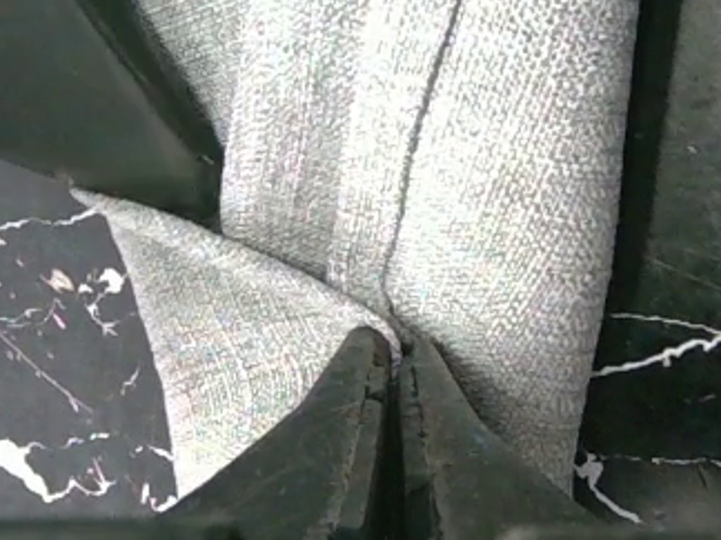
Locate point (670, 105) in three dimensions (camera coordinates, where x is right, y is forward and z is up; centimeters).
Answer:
(4.1, 12.4, 2.2)

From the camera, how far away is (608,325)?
13.8 cm

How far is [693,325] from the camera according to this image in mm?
130

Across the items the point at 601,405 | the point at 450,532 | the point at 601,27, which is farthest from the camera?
the point at 601,405

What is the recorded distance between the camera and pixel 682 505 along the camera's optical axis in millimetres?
138

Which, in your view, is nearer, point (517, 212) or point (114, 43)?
point (517, 212)

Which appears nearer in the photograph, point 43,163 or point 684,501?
point 684,501

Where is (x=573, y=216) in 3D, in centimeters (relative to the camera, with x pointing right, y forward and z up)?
(2.9, 12.7, 0.7)

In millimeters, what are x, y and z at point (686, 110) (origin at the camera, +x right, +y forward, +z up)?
(43, 122, 21)

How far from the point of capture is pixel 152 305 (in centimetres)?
17.7

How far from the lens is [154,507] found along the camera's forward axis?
0.759ft

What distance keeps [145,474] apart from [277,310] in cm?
9.2

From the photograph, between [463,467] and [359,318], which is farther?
[359,318]

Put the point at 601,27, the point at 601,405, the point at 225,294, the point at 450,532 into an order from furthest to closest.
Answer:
the point at 225,294, the point at 601,405, the point at 601,27, the point at 450,532

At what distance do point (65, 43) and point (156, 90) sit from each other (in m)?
0.016

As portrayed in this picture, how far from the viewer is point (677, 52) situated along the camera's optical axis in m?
0.121

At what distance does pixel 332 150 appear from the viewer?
14.7 cm

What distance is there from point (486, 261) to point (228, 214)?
1.94 inches

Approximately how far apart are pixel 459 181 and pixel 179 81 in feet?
0.199

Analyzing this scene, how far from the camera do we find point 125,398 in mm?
228

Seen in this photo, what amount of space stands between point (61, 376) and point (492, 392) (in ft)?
0.469

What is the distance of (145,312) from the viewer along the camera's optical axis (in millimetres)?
179

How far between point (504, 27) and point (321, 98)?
33 mm
